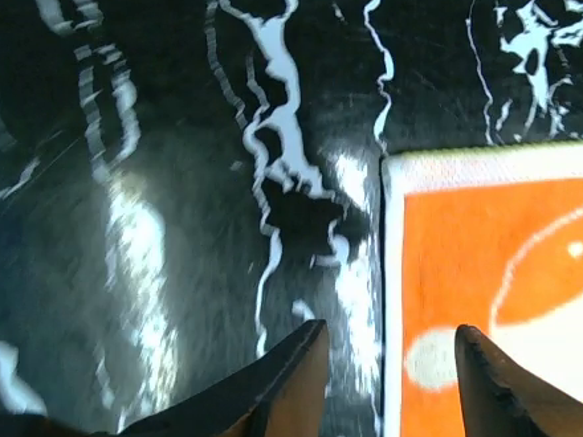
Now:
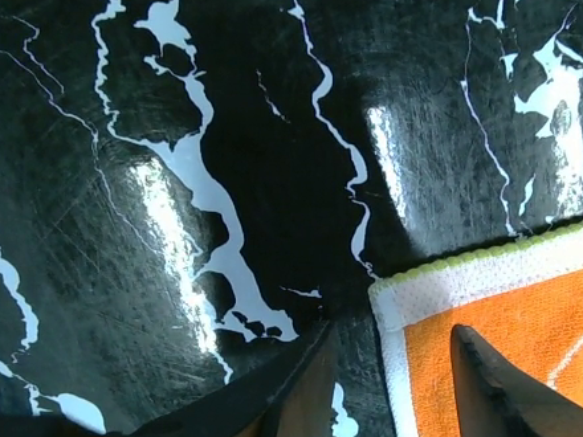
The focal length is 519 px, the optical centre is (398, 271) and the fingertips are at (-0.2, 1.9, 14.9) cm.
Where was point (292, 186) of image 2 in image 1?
[340, 70]
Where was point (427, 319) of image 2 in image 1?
[422, 195]
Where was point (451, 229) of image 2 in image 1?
[446, 129]
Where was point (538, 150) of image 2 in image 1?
[514, 82]
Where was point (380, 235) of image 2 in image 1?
[396, 122]
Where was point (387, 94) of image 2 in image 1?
[415, 18]
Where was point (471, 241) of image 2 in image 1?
[459, 141]
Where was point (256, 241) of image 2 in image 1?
[308, 107]
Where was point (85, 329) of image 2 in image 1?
[171, 153]
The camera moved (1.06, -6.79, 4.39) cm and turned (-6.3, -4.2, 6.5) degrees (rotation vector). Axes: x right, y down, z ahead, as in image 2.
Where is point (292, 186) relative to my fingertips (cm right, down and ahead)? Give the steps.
In image 1: (340, 70)
Lens distortion: small
Corrected for the turn = (340, 70) rotated by (6.3, 4.2, -6.5) degrees = (350, 9)
Shift in y = 9 − 186 = -177 px
Pixels from centre = 9 − 271 = -262 px
Depth = (focal length × move down − pixels from centre × move ahead) ÷ shift = (519 × (-6.79) − (-262) × 4.39) ÷ (-177) = (-3524.01 − (-1150.18)) ÷ (-177) = -2373.83 ÷ (-177) = 13.4 cm
Right of the camera = (x − centre x) × depth ÷ focal length = (292 − 398) × 13.4 ÷ 519 = -2.7 cm
Down from the camera = (y − centre y) × depth ÷ focal length = (186 − 271) × 13.4 ÷ 519 = -2.2 cm
Offset = (right, down, depth) − fingertips = (-2.7, -2.2, 13.4) − (-0.2, 1.9, 14.9) = (-2.5, -4.1, -1.5) cm
Between the fingers? no
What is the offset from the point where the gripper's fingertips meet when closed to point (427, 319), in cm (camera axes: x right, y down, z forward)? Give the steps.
In image 1: (422, 195)
Lens distortion: small
Corrected for the turn = (422, 195) rotated by (6.3, 4.2, -6.5) degrees = (449, 130)
Shift in y = 130 − 319 = -189 px
Pixels from centre = 130 − 271 = -141 px
Depth = (focal length × move down − pixels from centre × move ahead) ÷ shift = (519 × (-6.79) − (-141) × 4.39) ÷ (-189) = (-3524.01 − (-618.99)) ÷ (-189) = -2905.02 ÷ (-189) = 15.4 cm
Right of the camera = (x − centre x) × depth ÷ focal length = (427 − 398) × 15.4 ÷ 519 = 0.9 cm
Down from the camera = (y − centre y) × depth ÷ focal length = (319 − 271) × 15.4 ÷ 519 = 1.4 cm
Offset = (right, down, depth) − fingertips = (0.9, 1.4, 15.4) − (-0.2, 1.9, 14.9) = (1.1, -0.5, 0.5) cm
Between the fingers? maybe
